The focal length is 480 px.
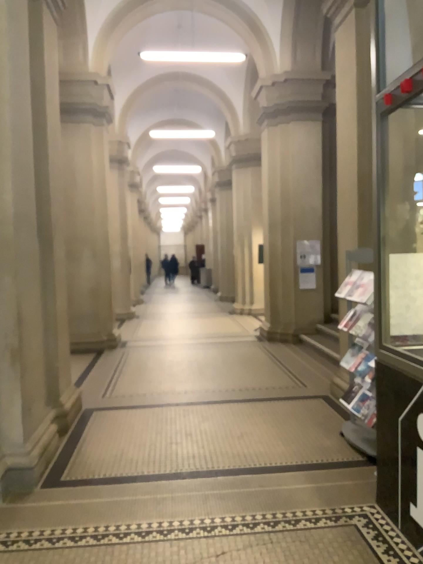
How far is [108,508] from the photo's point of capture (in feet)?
9.77

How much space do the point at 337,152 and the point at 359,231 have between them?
907 mm

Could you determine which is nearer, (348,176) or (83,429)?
(83,429)

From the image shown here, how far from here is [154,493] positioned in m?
3.15

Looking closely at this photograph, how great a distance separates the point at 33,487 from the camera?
10.6 ft

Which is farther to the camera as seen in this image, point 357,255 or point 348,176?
point 348,176

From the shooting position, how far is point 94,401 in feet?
16.4

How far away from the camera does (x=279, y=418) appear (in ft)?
14.6

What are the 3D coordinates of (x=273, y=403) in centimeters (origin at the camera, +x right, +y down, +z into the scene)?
(64, 131, 487)

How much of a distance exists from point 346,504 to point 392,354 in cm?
100

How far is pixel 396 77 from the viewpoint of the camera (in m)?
3.75

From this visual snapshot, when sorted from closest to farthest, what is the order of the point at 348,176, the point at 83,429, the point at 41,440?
the point at 41,440, the point at 83,429, the point at 348,176

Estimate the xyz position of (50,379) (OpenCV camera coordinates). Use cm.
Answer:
(-147, 95, 437)

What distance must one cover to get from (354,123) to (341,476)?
3.23m

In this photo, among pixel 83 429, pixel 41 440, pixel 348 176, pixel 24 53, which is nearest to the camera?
pixel 41 440

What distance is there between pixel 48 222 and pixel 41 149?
2.08 ft

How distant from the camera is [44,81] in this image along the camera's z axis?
4.36 metres

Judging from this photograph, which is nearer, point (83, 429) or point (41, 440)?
point (41, 440)

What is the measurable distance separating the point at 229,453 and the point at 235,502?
2.32 feet

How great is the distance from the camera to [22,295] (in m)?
3.39

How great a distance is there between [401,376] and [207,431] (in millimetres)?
2031

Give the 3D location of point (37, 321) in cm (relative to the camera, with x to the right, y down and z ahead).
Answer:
(-134, 35, 367)

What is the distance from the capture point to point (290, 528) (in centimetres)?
271
